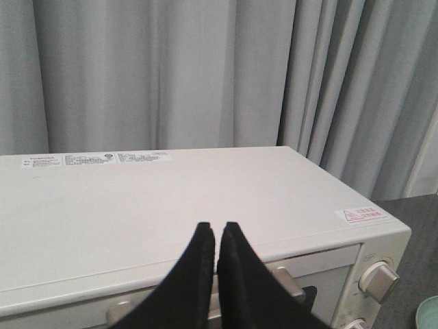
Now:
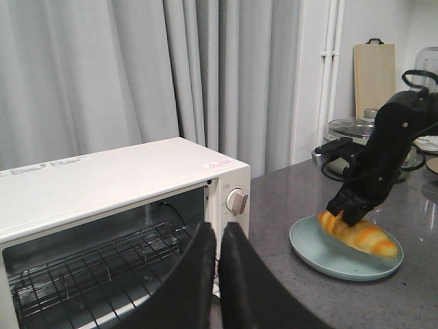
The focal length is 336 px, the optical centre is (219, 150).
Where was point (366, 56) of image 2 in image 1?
out of view
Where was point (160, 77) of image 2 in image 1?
[273, 59]
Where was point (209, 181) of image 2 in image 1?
[347, 247]
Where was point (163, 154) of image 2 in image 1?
[268, 173]
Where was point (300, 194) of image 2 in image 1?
[423, 248]
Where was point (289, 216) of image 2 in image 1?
[409, 281]
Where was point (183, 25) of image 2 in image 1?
out of view
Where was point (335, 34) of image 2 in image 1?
out of view
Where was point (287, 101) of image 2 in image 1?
[424, 117]
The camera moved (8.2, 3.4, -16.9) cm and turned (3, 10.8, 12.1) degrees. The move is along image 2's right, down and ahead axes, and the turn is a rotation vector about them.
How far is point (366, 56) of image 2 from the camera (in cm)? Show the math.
In image 1: out of view, so can't triangulate
Estimated depth ≈ 115.8 cm
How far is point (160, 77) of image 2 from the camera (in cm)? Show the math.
In image 1: (273, 59)
Lens distortion: small
With the camera's turn undone = (273, 59) rotated by (-3, -10.8, -12.1) degrees = (191, 76)
Disparity in x = 191 − 160 = 31 px
Pixels from centre = 191 − 219 = -28 px
Depth = (focal length × move right − pixels from centre × move ahead) / disparity = (336 × 8.2 − (-28) × (-16.9)) / 31 = (2755.2 − 473.2) / 31 = 2282 / 31 = 73.6 cm
